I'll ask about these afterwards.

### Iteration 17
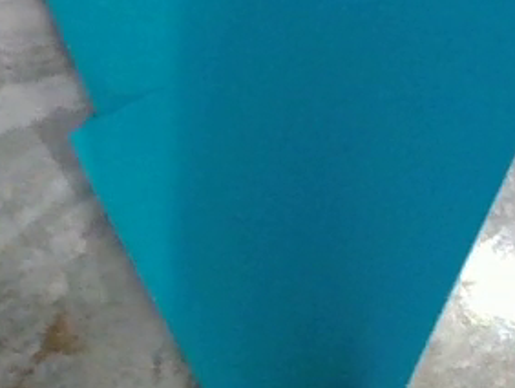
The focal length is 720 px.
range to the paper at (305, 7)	8.0 cm
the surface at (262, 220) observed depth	8.4 cm

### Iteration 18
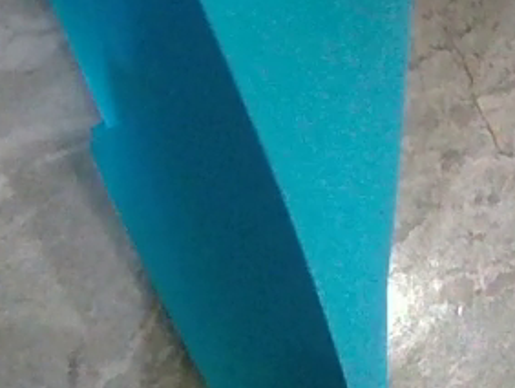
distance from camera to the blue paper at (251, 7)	7.7 cm

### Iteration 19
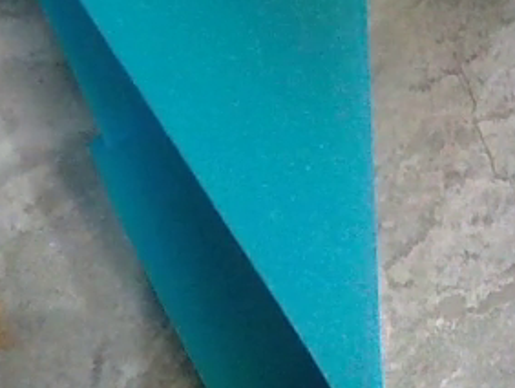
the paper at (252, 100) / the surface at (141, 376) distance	3.2 cm

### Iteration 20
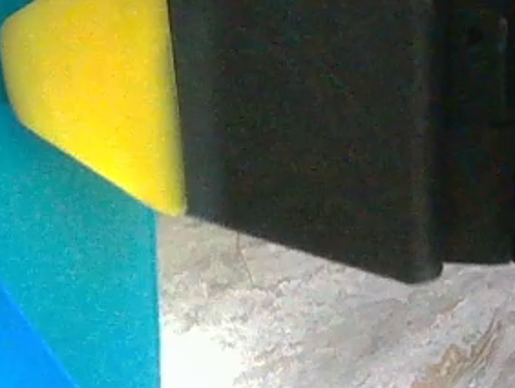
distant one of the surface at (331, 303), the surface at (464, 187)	The surface at (331, 303)
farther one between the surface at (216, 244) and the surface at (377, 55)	The surface at (216, 244)

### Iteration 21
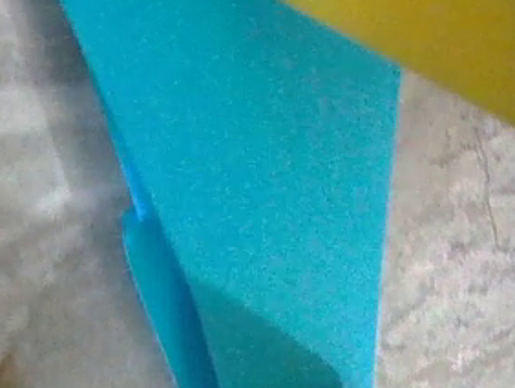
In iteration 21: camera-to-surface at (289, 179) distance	8.2 cm
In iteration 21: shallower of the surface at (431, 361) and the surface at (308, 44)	The surface at (308, 44)
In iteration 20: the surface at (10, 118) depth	12.0 cm
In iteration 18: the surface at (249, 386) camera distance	8.5 cm
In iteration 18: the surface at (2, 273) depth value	7.3 cm
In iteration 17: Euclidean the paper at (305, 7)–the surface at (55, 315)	4.4 cm
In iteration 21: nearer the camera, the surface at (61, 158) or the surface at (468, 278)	The surface at (61, 158)
